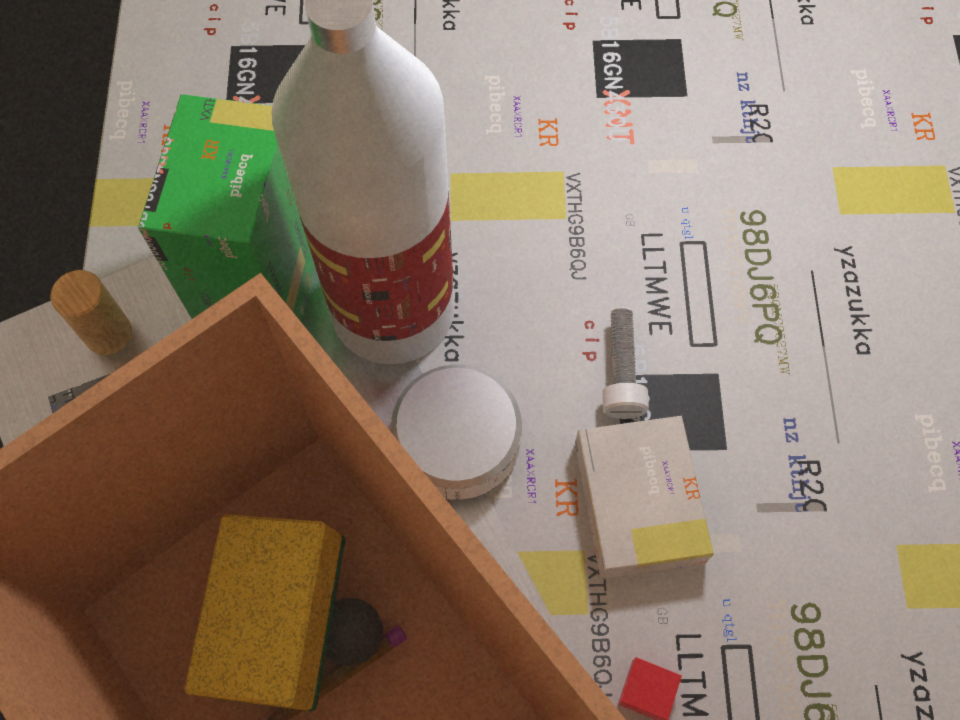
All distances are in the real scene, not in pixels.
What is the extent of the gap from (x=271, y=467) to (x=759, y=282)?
0.367m

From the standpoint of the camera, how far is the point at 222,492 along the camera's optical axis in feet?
2.230

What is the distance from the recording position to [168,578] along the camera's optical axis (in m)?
0.684

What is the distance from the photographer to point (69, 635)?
599mm

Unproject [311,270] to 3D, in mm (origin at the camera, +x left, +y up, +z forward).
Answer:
(120, 64, 765)

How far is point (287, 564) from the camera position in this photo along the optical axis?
2.006 ft

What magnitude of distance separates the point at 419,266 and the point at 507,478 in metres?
0.167

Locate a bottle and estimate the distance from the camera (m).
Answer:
(370,182), 0.530 m

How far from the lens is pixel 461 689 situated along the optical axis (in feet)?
2.155

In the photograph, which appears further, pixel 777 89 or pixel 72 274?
pixel 777 89

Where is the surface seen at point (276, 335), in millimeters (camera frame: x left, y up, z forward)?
(105, 13, 552)

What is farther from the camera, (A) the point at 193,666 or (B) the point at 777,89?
(B) the point at 777,89

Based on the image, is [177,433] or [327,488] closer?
[177,433]

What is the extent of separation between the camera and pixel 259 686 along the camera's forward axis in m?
0.588

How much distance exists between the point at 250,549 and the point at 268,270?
0.549 feet

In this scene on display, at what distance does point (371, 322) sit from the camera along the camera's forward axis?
26.82 inches

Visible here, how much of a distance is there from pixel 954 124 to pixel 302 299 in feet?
1.684

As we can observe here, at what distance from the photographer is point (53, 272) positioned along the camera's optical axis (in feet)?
5.602

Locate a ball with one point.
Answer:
[354, 632]
